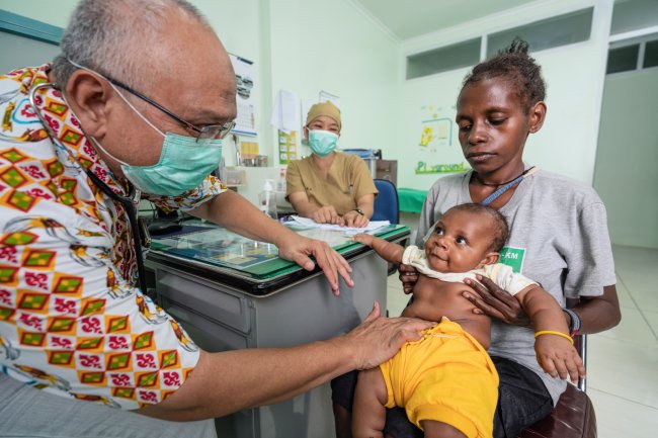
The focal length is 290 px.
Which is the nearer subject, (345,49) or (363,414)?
(363,414)

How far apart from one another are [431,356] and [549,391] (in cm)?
35

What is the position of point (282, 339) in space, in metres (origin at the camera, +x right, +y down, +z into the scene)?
(-0.14, 0.37, 0.89)

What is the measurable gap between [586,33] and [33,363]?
18.9 feet

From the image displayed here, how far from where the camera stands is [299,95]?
3.22 metres

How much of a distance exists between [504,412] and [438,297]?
326 millimetres

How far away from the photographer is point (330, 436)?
121 centimetres

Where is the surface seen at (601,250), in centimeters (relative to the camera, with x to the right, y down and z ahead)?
(76, 9, 81)

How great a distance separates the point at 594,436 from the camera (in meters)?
0.77

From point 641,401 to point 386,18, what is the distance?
488cm

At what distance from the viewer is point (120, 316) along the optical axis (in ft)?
1.66

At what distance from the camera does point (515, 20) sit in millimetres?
4191

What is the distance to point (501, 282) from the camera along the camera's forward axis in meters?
0.87

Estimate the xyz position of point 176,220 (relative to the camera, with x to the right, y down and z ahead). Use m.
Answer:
(-0.82, 0.01, 1.58)

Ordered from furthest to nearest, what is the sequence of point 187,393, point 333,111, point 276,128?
point 276,128 > point 333,111 > point 187,393

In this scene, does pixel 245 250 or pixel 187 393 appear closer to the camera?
pixel 187 393

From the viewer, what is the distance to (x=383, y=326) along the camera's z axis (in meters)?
0.84

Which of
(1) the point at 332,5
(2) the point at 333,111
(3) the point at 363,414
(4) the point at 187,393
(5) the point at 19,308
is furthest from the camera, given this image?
(1) the point at 332,5

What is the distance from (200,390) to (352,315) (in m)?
0.79

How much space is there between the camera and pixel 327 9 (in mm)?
3518

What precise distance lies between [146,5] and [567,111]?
5.10m

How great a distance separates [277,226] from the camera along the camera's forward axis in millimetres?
1050

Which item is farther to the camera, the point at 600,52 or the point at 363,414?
the point at 600,52
